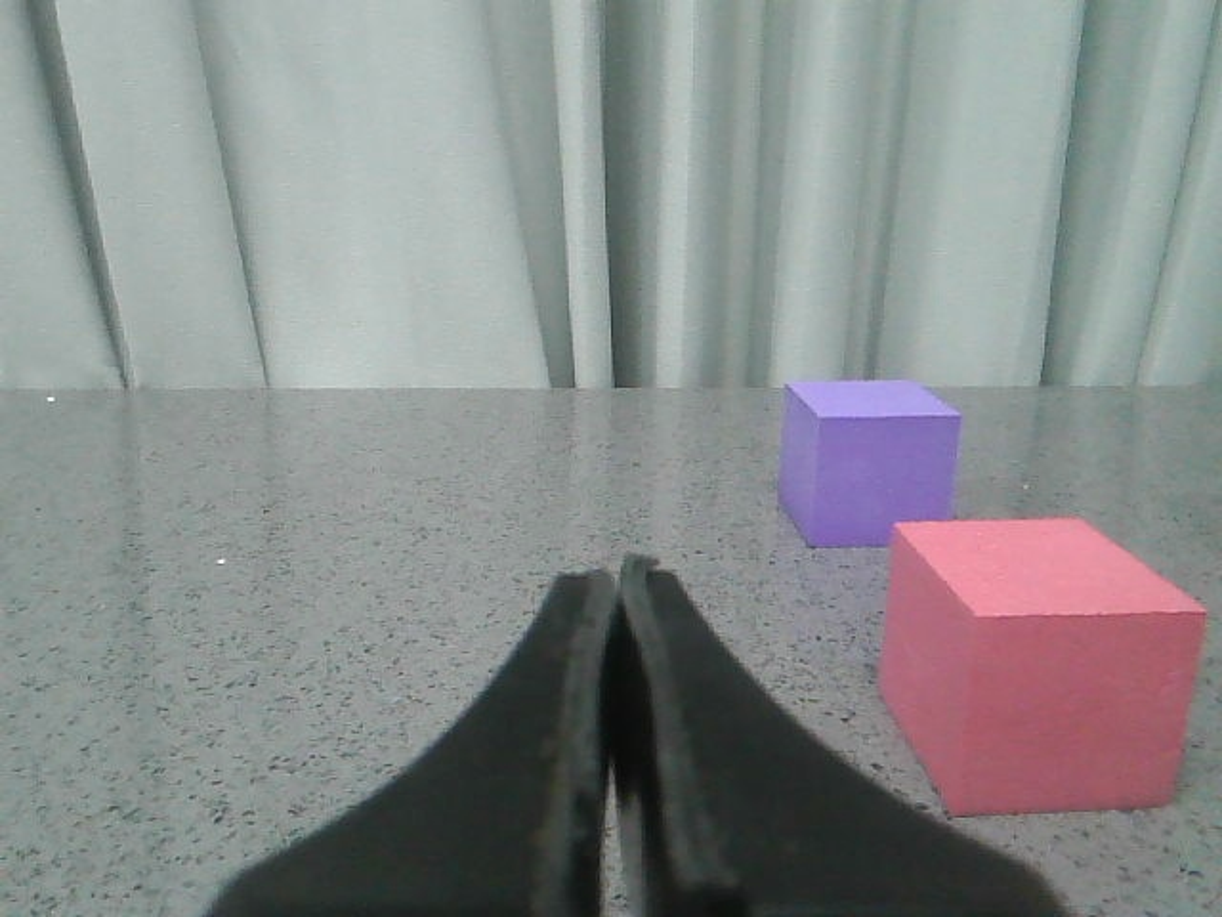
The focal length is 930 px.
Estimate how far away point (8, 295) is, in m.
0.634
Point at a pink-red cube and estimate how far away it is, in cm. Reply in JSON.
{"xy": [1037, 658], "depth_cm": 23.6}
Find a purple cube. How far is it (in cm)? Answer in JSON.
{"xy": [871, 461], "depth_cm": 39.6}
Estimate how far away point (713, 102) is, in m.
0.634
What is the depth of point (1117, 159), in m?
0.639
